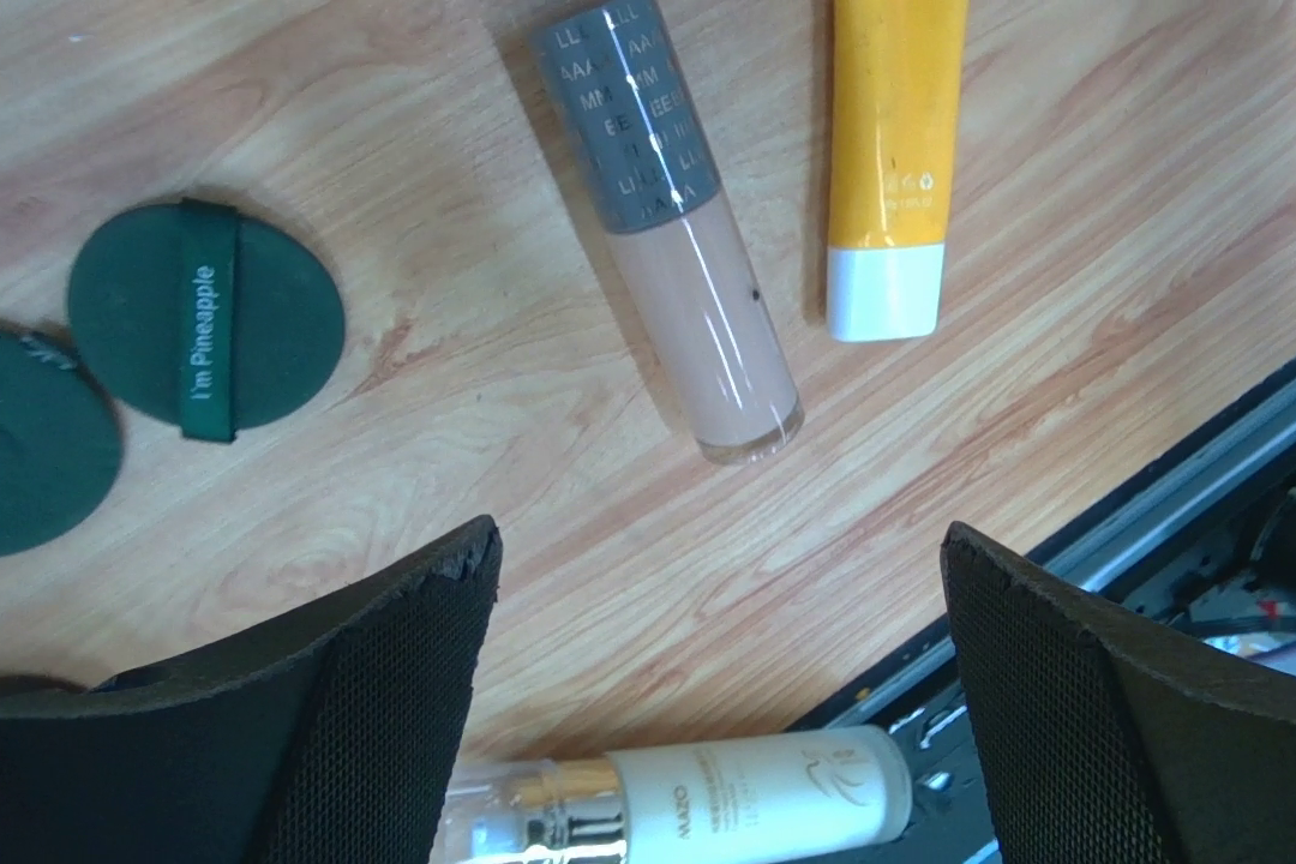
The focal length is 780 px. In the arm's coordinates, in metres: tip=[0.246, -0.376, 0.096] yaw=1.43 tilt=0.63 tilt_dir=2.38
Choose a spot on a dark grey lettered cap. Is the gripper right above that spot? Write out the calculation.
Dark grey lettered cap: at (601, 52)
Spot straight below the gripper: (606, 404)
Offset right in the image ≈ -0.006 m
Offset up in the image ≈ 0.088 m
Image right, in the arm's axes = (cos(yaw), sin(yaw)) = (cos(1.43), sin(1.43)) = (0.140, 0.990)
Image up, in the arm's axes = (-sin(yaw), cos(yaw)) = (-0.990, 0.140)
Move = offset right × image right + offset up × image up = -0.006 × (0.140, 0.990) + 0.088 × (-0.990, 0.140) = (-0.088, 0.006) m
Target = tip + move = (0.246, -0.376) + (-0.088, 0.006) = (0.158, -0.370) m
Length of the move = √((-0.088)² + 0.006²) = 0.088 m
Lined up (within 0.02 m)? 0.088 ≥ 0.02, so no
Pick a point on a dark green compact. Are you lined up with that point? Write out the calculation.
Dark green compact: at (202, 298)
Spot straight below the gripper: (606, 404)
Offset right in the image ≈ -0.089 m
Offset up in the image ≈ 0.039 m
Image right, in the arm's axes = (cos(yaw), sin(yaw)) = (cos(1.43), sin(1.43)) = (0.140, 0.990)
Image up, in the arm's axes = (-sin(yaw), cos(yaw)) = (-0.990, 0.140)
Move = offset right × image right + offset up × image up = -0.089 × (0.140, 0.990) + 0.039 × (-0.990, 0.140) = (-0.051, -0.083) m
Target = tip + move = (0.246, -0.376) + (-0.051, -0.083) = (0.195, -0.459) m
Length of the move = √((-0.051)² + (-0.083)²) = 0.097 m
Lined up (within 0.02 m)? 0.097 ≥ 0.02, so no
